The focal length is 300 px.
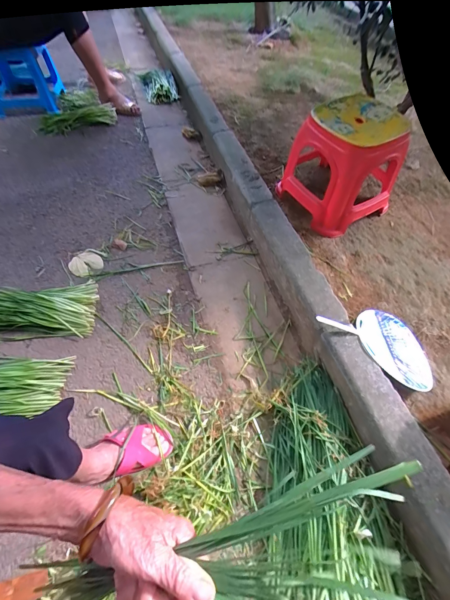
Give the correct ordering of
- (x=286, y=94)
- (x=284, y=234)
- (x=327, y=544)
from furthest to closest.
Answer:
(x=286, y=94) → (x=284, y=234) → (x=327, y=544)

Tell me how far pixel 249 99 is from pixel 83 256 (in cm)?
116.2

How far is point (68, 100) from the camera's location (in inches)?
56.86

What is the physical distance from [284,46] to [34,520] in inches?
100.25

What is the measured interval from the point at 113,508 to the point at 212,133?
51.85 inches

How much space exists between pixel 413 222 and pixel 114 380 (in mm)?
1138

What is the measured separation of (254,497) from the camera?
0.64 m

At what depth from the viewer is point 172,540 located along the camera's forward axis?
0.23m

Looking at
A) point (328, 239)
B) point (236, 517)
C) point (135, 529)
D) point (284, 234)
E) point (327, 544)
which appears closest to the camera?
point (135, 529)

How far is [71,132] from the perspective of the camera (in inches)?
56.19

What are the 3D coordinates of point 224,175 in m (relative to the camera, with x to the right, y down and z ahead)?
(-0.004, -0.509, 1.213)

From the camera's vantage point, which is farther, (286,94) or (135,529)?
(286,94)

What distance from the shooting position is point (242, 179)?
3.493 feet

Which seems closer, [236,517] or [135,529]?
[135,529]

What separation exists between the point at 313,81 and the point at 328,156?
1.03 metres

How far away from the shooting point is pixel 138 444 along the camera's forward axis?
64.4 centimetres

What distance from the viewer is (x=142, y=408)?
2.361 ft

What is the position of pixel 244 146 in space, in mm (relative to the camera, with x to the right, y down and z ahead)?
(83, -650, 1257)

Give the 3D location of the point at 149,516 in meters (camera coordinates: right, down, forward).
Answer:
(-0.060, 0.172, 0.236)

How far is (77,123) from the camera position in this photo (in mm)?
1357

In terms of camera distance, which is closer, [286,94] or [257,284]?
[257,284]

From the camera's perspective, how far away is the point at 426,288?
90.7 cm

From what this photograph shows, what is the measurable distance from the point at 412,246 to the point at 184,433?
946 millimetres
